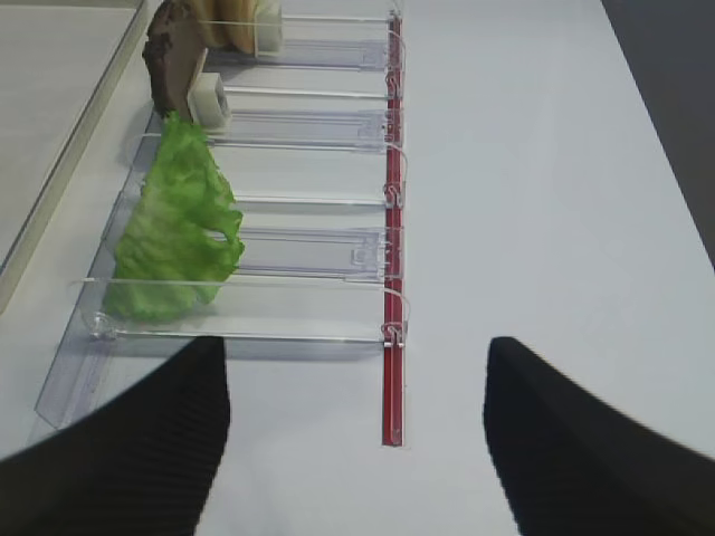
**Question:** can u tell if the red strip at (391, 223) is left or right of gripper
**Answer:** right

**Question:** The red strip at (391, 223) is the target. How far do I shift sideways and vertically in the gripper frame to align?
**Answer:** 2.3 cm to the right and 4.9 cm down

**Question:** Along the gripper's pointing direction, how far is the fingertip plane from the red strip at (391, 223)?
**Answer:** approximately 24.2 cm

